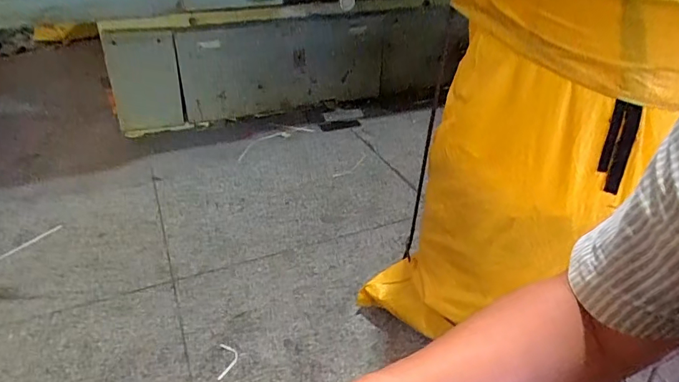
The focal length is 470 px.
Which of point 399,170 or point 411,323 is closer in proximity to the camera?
point 411,323

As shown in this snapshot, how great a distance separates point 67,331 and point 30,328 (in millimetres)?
110

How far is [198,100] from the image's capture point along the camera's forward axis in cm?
272.8

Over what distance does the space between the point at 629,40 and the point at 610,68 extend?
0.166 ft

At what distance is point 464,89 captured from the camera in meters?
1.060

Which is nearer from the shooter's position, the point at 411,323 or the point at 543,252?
the point at 543,252

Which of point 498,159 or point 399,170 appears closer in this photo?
point 498,159

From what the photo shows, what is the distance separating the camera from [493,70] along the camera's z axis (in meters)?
0.987

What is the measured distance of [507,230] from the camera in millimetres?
1025

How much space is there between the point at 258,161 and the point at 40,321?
1066 mm

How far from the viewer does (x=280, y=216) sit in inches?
74.01

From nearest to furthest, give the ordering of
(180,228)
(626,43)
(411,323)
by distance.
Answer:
(626,43)
(411,323)
(180,228)

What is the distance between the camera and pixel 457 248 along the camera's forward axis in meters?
1.141

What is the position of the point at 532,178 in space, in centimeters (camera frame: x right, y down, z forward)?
(38.5, -2.4, 94.5)

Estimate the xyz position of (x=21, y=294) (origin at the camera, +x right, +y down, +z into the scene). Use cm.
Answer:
(-103.3, 33.7, 153.4)

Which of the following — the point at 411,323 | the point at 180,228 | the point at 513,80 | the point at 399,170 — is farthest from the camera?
the point at 399,170

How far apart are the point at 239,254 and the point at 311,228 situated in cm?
29.5

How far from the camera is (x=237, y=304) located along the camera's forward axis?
149.0cm

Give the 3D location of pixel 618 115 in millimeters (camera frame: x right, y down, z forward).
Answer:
(477, -129, 806)

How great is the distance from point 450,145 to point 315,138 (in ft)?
4.775

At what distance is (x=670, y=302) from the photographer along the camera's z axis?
289 millimetres

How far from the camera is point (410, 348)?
1355mm

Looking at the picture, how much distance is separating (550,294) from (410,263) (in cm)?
107.2
